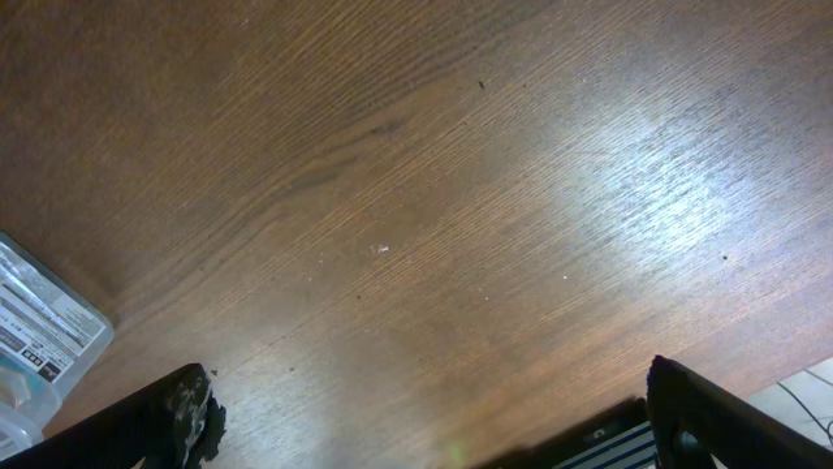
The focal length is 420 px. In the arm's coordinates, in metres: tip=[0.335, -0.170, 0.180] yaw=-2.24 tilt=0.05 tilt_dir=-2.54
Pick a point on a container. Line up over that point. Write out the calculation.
Container: at (56, 331)
Where the gripper would land: (400, 160)
Error right in the picture ≈ -0.221 m
Error up in the picture ≈ -0.100 m
Picture right, in the arm's axes = (cos(yaw), sin(yaw)) = (cos(-2.24), sin(-2.24)) = (-0.620, -0.784)
Picture up, in the arm's axes = (-sin(yaw), cos(yaw)) = (0.784, -0.620)
Move = error right × picture right + error up × picture up = -0.221 × (-0.620, -0.784) + (-0.100) × (0.784, -0.620) = (0.059, 0.235) m
New position = tip + move = (0.335, -0.170) + (0.059, 0.235) = (0.394, 0.065) m
Length of the move = √(0.059² + 0.235²) = 0.242 m
Lined up to begin with (within 0.02 m)? 0.242 ≥ 0.02, so no
